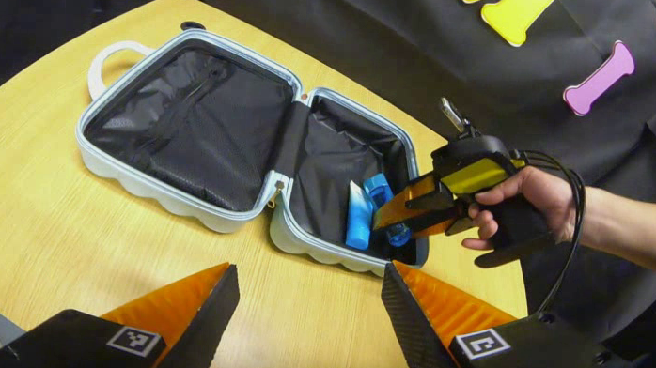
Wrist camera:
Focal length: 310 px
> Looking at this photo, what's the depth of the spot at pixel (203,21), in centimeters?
50.0 cm.
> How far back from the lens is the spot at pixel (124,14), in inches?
14.7 in.
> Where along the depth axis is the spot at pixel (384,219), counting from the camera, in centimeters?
38.9 cm.
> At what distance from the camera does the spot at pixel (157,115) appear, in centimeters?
28.6 cm.
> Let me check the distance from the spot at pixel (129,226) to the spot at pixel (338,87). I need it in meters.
0.536 m.
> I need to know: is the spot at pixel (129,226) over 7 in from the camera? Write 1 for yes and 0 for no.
1
